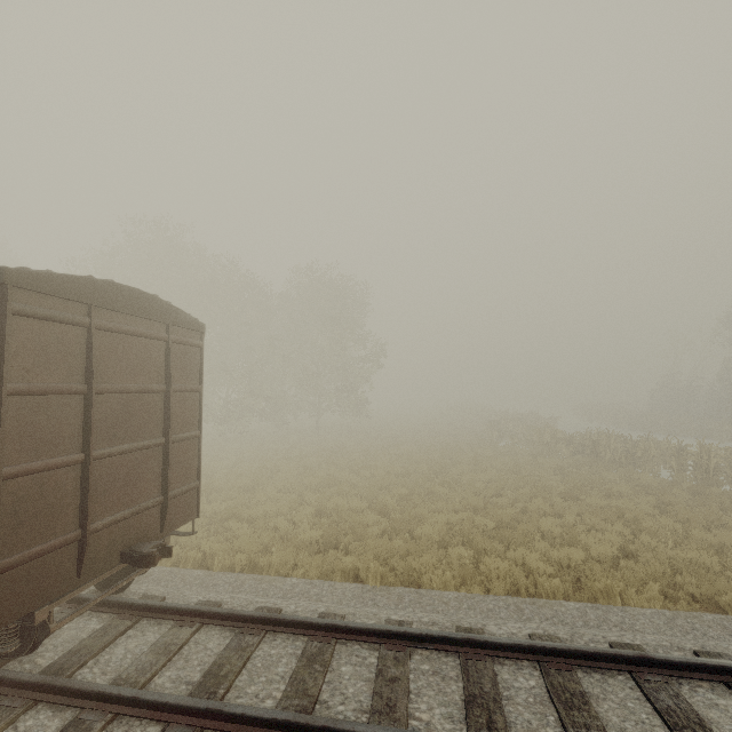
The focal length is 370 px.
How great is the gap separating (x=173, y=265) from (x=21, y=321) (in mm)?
25247

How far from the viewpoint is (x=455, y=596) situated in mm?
6535

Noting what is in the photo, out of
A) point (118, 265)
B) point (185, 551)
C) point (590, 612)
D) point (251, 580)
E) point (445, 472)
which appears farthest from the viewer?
point (118, 265)

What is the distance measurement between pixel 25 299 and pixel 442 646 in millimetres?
6598

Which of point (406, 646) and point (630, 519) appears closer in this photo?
point (406, 646)

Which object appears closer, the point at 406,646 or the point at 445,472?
the point at 406,646

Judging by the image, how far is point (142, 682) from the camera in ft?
14.4

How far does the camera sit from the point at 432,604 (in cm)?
629

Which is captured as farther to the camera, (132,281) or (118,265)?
(132,281)

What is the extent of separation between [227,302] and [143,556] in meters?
24.0

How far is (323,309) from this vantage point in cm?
2833

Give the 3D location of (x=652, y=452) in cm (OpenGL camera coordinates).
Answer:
(1301, -392, -1662)

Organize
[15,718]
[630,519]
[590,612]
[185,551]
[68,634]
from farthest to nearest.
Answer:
[630,519] → [185,551] → [590,612] → [68,634] → [15,718]

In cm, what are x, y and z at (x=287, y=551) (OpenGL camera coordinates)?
(-176, -419, -824)

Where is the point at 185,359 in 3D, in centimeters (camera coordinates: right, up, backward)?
(-325, 11, -661)

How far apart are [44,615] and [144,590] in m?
2.51

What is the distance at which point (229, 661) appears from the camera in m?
4.71

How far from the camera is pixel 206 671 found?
179 inches

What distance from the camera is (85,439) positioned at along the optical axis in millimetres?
4598

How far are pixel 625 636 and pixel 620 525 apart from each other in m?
5.33

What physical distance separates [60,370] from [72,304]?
818 millimetres

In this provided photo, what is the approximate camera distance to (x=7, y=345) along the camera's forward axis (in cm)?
375

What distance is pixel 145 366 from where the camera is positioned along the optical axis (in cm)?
567
